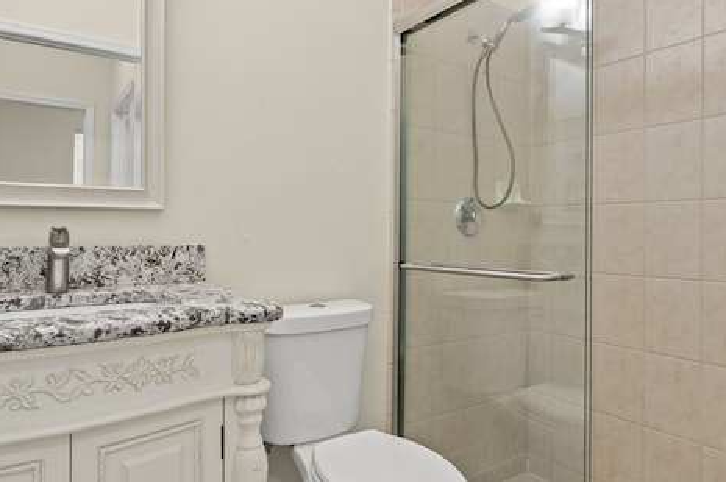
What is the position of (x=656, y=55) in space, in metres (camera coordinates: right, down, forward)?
(1.03, -0.65, 1.88)

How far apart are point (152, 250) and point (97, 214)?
162 millimetres

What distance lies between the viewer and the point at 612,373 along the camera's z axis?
79.7 inches

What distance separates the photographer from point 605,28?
2.06 meters

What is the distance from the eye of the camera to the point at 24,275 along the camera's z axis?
3.95ft

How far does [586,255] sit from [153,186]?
1124 mm

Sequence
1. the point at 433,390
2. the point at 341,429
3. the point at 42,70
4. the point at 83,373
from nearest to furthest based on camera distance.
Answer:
the point at 83,373, the point at 42,70, the point at 341,429, the point at 433,390

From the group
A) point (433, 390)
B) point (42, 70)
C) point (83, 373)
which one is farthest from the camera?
point (433, 390)

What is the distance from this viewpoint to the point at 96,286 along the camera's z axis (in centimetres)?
129

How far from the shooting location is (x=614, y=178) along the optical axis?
6.62 ft

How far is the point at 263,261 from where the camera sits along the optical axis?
5.24 ft

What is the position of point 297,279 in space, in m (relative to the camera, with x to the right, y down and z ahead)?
(-0.21, 0.12, 1.67)

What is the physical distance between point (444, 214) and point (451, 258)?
0.49 ft

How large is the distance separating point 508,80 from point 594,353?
1149 millimetres

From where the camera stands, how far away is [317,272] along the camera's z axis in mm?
1721

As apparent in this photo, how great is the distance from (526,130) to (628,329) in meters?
0.96

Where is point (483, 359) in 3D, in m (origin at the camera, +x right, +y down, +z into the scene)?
(0.38, 0.37, 1.69)

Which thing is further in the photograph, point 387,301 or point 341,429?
point 387,301

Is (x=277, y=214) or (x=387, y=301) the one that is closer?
(x=277, y=214)

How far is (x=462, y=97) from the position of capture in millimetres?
1687

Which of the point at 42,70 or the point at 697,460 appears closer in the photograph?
the point at 42,70

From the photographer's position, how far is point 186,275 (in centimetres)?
144

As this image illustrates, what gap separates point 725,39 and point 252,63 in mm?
1492
